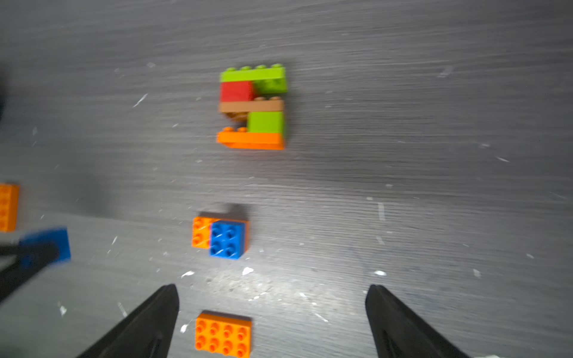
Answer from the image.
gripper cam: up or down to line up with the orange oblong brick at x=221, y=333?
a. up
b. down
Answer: b.
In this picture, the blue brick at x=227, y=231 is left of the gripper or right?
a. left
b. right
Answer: a.
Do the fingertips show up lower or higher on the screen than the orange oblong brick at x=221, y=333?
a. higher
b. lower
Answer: a.
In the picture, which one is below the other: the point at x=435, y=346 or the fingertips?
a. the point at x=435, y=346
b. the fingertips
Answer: a.
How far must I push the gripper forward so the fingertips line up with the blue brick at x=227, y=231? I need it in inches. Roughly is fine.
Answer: 4 inches
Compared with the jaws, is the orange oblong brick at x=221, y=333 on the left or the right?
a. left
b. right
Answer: a.
